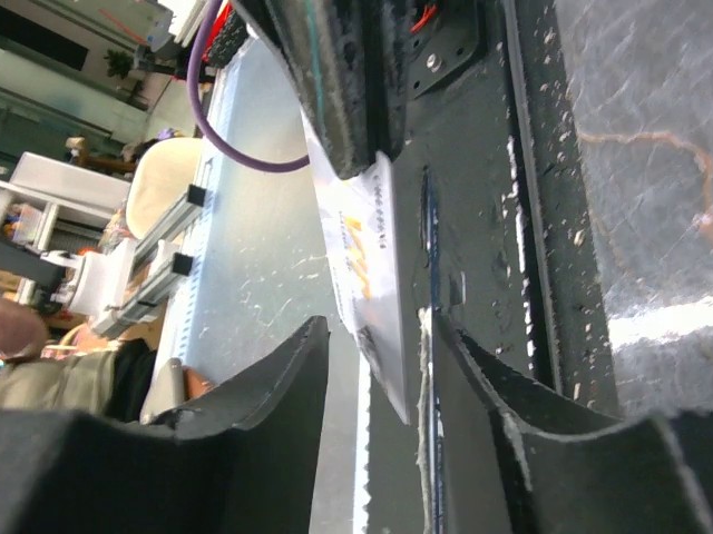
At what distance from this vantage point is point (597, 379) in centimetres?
19.5

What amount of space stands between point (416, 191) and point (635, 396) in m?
0.181

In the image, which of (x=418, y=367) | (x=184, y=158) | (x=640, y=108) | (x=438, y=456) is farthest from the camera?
(x=184, y=158)

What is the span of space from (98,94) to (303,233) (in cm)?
580.1

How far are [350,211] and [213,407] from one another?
0.176 ft

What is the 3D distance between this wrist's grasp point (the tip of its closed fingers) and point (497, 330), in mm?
108

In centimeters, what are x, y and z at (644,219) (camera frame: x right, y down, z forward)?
(12.0, -2.0, 19.2)

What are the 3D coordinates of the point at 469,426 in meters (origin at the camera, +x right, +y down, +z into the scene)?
(0.020, 0.028, 0.084)

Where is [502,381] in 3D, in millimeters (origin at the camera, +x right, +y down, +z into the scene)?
(28, 22, 89)

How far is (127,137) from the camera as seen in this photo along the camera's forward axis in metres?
5.408

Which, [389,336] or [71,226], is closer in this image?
[389,336]

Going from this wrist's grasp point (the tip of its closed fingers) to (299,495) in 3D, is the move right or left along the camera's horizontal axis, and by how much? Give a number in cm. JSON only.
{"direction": "left", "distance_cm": 1.9}

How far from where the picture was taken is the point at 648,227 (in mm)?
190

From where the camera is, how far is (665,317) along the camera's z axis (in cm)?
17.5

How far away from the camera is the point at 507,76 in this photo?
0.926 feet

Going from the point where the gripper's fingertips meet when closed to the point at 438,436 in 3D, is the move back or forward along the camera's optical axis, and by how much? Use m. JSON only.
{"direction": "forward", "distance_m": 0.096}

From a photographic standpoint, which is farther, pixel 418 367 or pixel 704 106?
pixel 418 367

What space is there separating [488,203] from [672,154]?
9.4cm

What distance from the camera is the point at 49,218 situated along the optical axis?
3367mm

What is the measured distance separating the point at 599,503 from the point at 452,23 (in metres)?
0.344

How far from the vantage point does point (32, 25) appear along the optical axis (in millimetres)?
4975

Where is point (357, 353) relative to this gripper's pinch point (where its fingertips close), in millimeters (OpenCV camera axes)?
(-7, 39, 169)

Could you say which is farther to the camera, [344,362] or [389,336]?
[344,362]

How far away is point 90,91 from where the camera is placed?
5195mm

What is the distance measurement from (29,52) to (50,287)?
17.582 feet

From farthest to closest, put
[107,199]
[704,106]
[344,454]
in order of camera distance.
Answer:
[107,199]
[344,454]
[704,106]

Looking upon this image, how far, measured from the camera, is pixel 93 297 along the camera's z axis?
0.857 metres
